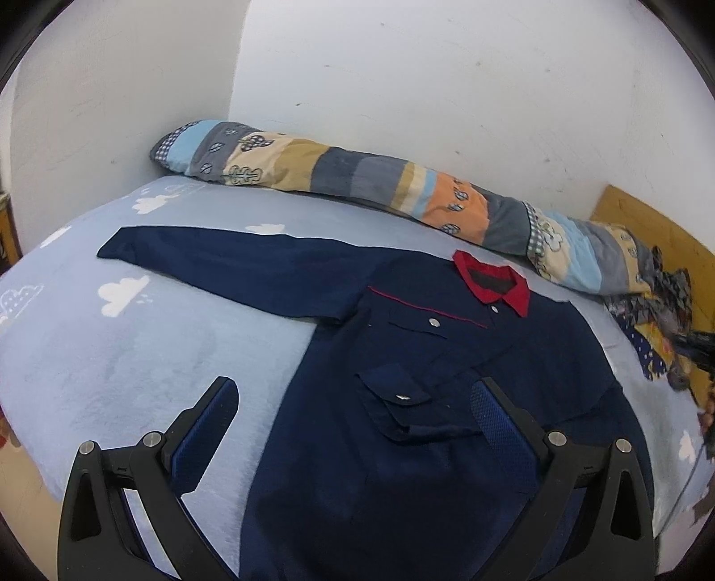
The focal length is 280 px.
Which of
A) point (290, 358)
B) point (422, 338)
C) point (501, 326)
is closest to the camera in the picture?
point (290, 358)

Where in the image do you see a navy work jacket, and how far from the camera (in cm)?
(402, 358), 30.8 cm

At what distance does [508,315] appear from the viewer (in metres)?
0.426

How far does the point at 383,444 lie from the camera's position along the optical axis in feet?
0.722

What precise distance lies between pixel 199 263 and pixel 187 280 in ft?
0.153

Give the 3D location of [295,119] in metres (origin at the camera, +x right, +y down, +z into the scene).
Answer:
(-0.272, -0.805, 1.016)

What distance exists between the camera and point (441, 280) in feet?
1.523

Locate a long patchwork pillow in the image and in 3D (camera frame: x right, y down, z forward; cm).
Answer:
(358, 188), at (0.5, -28.5, 66.1)

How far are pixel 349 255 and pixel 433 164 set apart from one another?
0.862m

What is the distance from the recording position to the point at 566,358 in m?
0.358

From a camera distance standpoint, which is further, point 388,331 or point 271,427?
point 388,331

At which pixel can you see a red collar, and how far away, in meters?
(492,282), 0.506 meters

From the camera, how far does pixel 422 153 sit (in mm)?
1036

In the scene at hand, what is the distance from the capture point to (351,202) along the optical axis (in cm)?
72.5

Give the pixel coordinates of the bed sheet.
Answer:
[112,335]

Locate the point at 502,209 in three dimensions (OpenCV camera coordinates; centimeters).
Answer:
(39.3, -24.4, 63.4)

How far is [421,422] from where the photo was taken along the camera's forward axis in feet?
0.801

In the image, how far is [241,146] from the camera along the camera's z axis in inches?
26.13

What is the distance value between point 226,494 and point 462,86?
4.408 ft

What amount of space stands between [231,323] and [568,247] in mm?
836

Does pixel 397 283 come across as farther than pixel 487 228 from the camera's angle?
No

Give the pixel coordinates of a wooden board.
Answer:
(648, 224)
